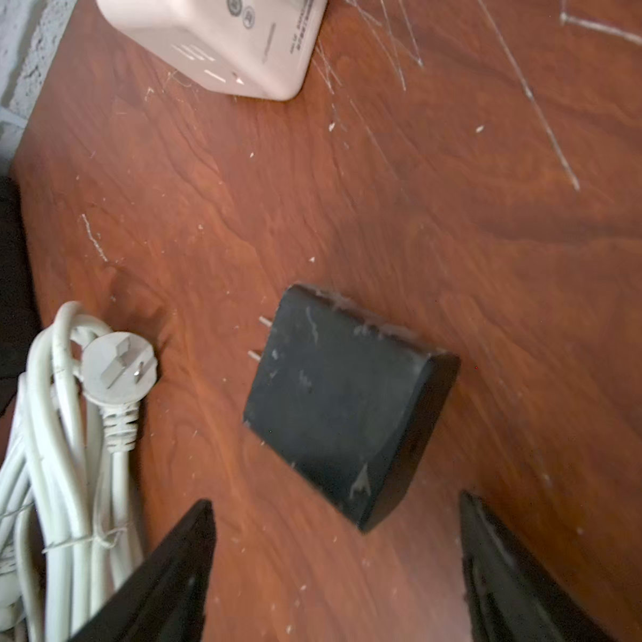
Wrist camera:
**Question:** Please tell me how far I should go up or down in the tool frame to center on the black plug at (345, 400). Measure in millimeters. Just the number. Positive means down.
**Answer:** -27

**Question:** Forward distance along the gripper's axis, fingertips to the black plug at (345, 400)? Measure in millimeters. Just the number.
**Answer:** 13

